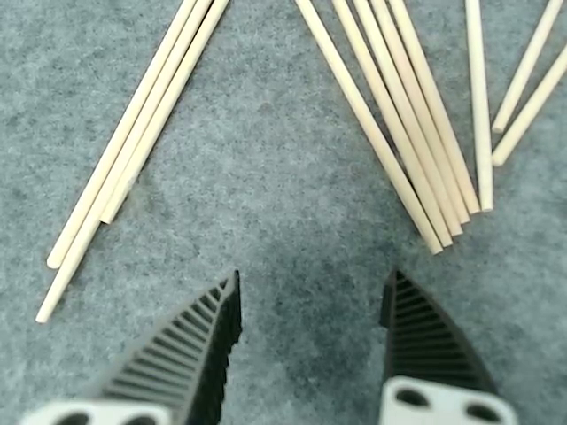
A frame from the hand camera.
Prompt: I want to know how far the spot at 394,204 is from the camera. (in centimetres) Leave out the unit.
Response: 15.4

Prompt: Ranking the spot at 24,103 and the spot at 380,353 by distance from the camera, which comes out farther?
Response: spot at 24,103

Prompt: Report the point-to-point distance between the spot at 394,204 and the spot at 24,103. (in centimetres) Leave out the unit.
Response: 16.1

